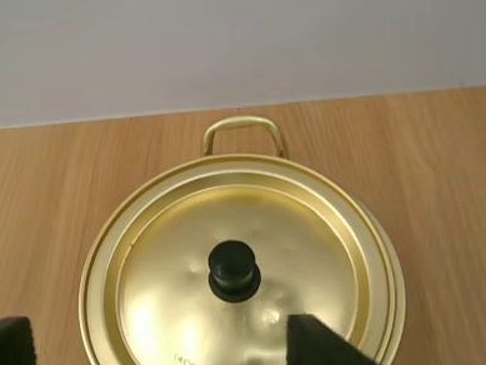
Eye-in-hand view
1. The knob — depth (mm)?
243
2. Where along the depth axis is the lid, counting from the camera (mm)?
249
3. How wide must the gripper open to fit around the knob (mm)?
25
